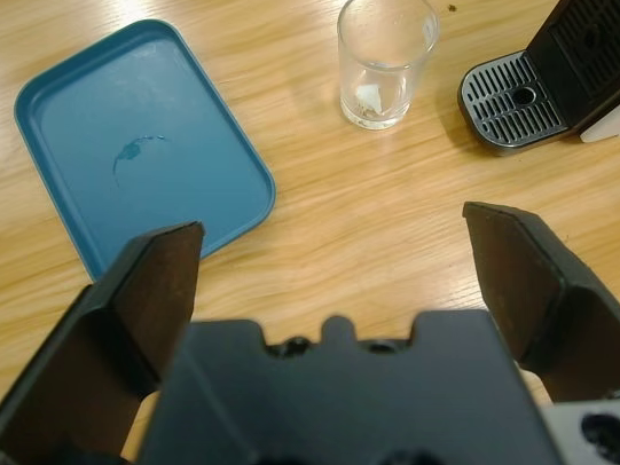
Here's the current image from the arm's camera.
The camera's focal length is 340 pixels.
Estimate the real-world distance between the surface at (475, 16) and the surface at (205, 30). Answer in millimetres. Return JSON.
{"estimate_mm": 269}

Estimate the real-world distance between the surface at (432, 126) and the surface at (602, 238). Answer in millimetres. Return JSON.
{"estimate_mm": 177}

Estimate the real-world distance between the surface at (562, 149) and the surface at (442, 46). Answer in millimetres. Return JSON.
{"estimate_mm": 149}

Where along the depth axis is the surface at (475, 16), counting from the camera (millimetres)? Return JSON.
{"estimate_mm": 340}

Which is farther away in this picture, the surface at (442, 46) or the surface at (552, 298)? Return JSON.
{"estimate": "surface at (442, 46)"}

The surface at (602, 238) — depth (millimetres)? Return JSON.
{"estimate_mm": 280}

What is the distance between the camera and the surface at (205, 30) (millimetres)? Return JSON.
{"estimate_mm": 353}

